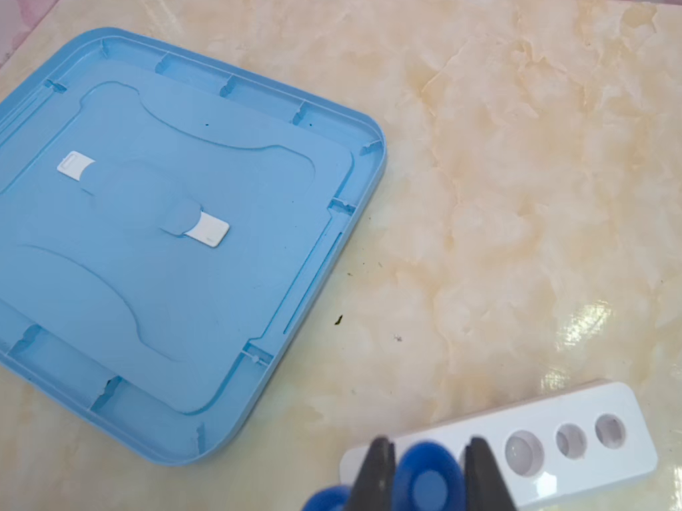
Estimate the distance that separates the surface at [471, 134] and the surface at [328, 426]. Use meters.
The surface at [328, 426] lies at a distance from the surface at [471, 134] of about 0.213 metres.

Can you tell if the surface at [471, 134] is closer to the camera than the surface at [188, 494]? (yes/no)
No.

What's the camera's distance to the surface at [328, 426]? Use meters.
The surface at [328, 426] is at a depth of 0.275 metres.

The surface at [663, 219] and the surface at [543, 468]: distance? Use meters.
The estimated distance from the surface at [543, 468] to the surface at [663, 219] is 0.180 metres.

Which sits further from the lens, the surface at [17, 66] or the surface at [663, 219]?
Between the surface at [663, 219] and the surface at [17, 66], the more distant from the lens is the surface at [17, 66].

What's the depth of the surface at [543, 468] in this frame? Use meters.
The surface at [543, 468] has a depth from the camera of 0.193 metres.

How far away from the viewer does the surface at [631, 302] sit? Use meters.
From the lens, the surface at [631, 302] is about 0.251 metres away.

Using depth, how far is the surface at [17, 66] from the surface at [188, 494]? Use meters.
The actual distance between the surface at [17, 66] and the surface at [188, 494] is close to 0.427 metres.

